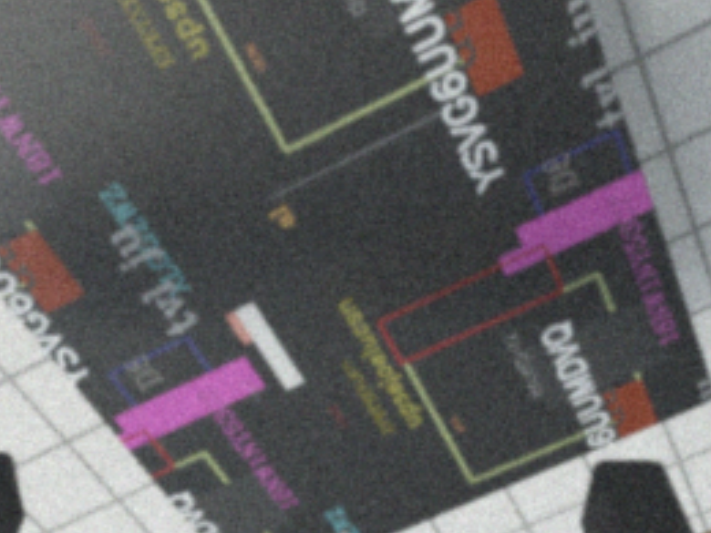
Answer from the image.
Of the box at [198, 64] and point [611, 61], the one nearer the lens is the box at [198, 64].
Looking through the camera, point [441, 425] is about 189 millimetres away.
Seen from the camera, point [559, 47] lies at a depth of 155 millimetres.
The Euclidean distance from the box at [198, 64] to point [559, 47] measures 57 millimetres.
The depth of point [384, 269] is 171 millimetres.
The distance from point [384, 269] to point [611, 61] is 68 millimetres.
